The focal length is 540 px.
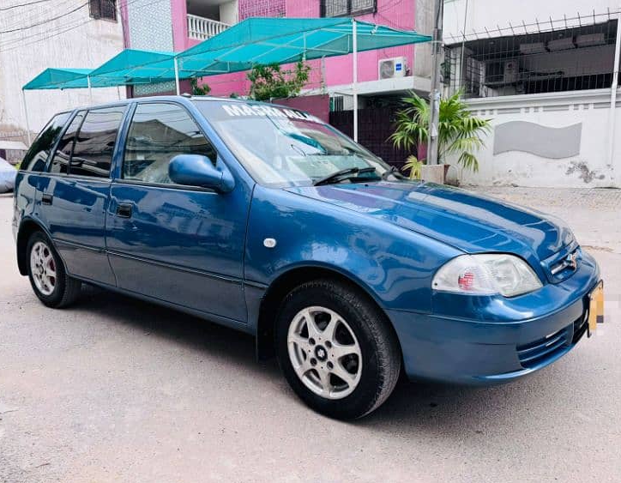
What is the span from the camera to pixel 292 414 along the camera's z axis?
2.81 meters

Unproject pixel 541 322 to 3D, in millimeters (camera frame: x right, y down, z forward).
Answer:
(1000, 349, 2335)

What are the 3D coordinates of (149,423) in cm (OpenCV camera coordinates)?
(-82, 93, 274)

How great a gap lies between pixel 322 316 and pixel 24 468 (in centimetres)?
150

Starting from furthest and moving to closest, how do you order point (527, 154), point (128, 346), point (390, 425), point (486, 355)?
1. point (527, 154)
2. point (128, 346)
3. point (390, 425)
4. point (486, 355)

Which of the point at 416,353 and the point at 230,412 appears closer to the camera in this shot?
the point at 416,353

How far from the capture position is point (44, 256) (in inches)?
178

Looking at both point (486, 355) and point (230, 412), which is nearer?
point (486, 355)

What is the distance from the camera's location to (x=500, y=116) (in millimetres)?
10975

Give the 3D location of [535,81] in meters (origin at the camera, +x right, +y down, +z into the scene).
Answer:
(5.12, -3.65, 12.28)

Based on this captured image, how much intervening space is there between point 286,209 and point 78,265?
2.13 m

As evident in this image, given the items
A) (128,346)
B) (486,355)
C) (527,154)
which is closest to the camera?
(486,355)

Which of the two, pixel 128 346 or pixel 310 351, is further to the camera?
pixel 128 346

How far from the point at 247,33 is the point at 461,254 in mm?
8558

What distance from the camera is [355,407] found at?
2.62 metres

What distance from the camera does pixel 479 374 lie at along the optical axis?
2.34 metres

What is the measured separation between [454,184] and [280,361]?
9.30 metres

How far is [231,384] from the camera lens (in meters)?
3.17

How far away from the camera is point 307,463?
238 cm

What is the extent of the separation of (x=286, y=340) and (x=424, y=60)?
12.3 metres

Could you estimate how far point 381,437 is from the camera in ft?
8.50

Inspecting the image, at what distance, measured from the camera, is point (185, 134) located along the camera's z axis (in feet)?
11.1

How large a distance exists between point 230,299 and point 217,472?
999 millimetres
